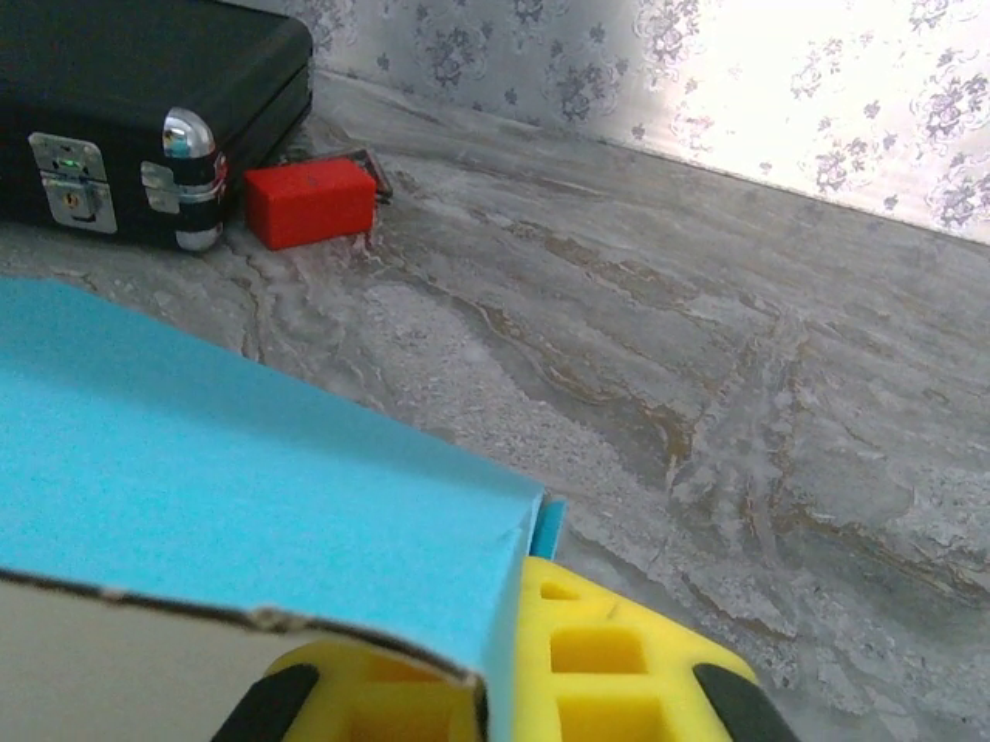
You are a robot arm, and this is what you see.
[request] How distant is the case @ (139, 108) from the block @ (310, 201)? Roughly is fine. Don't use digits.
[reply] eight centimetres
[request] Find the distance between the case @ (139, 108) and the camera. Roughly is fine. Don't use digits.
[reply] twenty-five centimetres
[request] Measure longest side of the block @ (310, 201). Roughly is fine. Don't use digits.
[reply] seven centimetres
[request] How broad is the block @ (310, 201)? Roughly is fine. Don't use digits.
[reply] four centimetres
